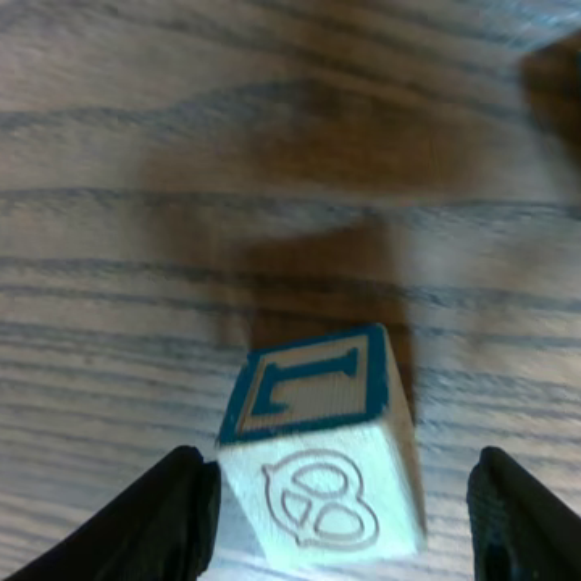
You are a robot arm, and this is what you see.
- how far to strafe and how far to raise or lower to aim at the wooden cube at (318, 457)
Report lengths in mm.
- 0 millimeters to the left, 11 millimeters up.
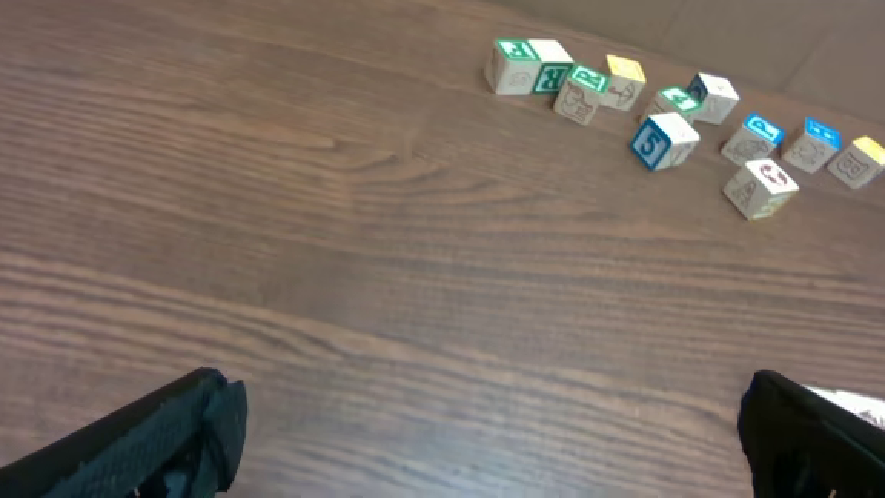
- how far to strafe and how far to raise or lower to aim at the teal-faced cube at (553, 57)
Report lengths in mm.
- 61 millimeters to the right, 17 millimeters up.
